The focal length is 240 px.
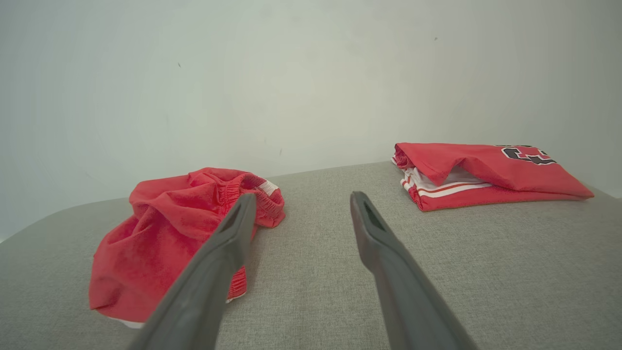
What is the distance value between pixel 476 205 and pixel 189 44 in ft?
2.091

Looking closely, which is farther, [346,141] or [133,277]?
[346,141]

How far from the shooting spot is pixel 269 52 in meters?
0.526

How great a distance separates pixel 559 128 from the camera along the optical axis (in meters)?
0.562

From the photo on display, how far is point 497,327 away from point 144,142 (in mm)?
786

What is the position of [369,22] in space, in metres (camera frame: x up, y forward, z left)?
(0.358, 0.495, -0.118)

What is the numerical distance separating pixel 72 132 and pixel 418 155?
0.876m

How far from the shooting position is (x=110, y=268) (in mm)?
173

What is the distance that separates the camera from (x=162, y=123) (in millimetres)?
607

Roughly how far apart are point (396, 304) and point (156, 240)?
0.652 ft

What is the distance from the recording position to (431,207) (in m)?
0.287

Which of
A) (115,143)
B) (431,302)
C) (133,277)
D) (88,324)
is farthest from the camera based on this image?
(115,143)

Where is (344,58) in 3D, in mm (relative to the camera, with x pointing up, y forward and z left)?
(298, 526, -70)

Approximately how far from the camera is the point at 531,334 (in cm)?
16.0

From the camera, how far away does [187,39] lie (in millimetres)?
520

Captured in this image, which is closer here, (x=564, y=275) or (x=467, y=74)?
(x=564, y=275)

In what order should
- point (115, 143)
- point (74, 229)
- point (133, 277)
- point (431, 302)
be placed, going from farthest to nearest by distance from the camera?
point (115, 143) > point (74, 229) > point (133, 277) > point (431, 302)

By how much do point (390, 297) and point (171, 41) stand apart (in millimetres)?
679

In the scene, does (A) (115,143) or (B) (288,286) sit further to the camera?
(A) (115,143)

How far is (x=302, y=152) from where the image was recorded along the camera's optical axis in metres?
0.627

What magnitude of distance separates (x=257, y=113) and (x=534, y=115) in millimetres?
673

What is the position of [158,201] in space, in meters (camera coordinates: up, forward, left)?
(-0.008, 0.191, 0.126)

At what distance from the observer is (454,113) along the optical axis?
566 mm
